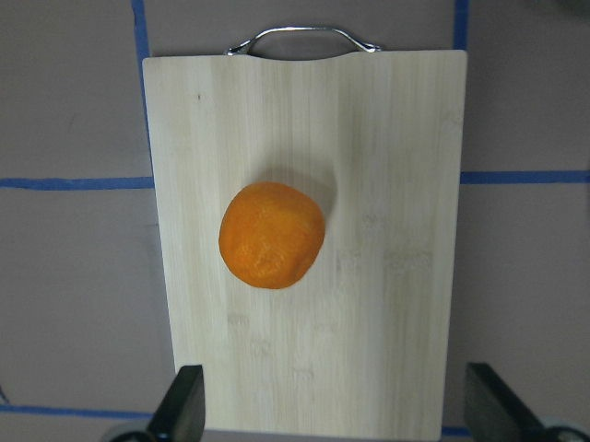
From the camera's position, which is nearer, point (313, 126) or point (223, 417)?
point (313, 126)

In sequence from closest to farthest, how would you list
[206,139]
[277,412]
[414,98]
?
1. [414,98]
2. [206,139]
3. [277,412]

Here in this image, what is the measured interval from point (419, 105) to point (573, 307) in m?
0.218

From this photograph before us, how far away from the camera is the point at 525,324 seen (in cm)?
36.6

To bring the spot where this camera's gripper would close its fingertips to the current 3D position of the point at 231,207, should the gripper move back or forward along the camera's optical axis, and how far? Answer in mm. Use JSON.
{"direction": "forward", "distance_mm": 134}

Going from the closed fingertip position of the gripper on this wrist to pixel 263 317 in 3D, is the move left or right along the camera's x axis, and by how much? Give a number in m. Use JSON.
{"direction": "left", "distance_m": 0.042}

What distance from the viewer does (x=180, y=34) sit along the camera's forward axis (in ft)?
1.058

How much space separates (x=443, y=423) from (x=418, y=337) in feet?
0.344

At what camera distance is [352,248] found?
34.3 cm

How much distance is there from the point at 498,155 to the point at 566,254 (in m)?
0.102

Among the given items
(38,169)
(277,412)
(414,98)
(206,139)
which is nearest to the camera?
(414,98)

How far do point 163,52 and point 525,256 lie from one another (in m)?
0.330

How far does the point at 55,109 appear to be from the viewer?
0.347 m

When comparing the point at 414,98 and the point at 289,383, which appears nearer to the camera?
the point at 414,98

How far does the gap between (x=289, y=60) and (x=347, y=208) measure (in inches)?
4.73

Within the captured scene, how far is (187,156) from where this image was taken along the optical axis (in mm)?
335

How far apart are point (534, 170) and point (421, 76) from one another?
0.117 m

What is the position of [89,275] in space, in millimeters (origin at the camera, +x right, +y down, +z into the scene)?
(-188, 48, 388)

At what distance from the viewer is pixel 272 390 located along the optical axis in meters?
0.386

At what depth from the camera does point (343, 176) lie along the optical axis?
12.86 inches

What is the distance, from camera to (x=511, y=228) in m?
0.344

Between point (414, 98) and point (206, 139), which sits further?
point (206, 139)

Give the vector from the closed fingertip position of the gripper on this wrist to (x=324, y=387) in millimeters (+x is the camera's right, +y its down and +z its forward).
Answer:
(12, 89, 221)

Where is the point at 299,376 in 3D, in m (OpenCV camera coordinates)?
(0.002, 0.137, 0.380)

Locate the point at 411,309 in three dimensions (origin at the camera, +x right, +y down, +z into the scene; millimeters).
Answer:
(95, 72, 355)

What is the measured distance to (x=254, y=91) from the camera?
0.314 m

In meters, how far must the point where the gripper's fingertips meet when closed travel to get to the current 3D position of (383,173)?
0.196
